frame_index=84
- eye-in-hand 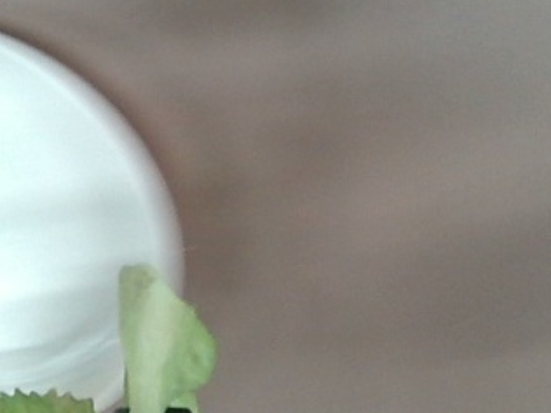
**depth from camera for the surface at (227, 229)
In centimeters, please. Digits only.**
29.1

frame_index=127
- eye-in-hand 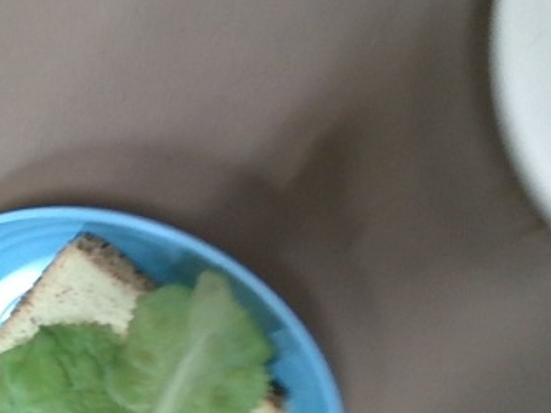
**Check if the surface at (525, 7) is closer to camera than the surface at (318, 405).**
Yes

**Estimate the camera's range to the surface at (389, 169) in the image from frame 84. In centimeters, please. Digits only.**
28.3

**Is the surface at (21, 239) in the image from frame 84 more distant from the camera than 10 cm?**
Yes

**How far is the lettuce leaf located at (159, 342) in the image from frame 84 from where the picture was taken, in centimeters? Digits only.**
15.4

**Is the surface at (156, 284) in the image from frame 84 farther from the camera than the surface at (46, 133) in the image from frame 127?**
No

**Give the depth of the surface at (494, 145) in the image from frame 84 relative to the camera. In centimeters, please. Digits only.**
28.0

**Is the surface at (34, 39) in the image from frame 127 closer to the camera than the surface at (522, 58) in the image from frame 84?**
Yes

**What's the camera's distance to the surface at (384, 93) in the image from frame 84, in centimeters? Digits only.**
26.9

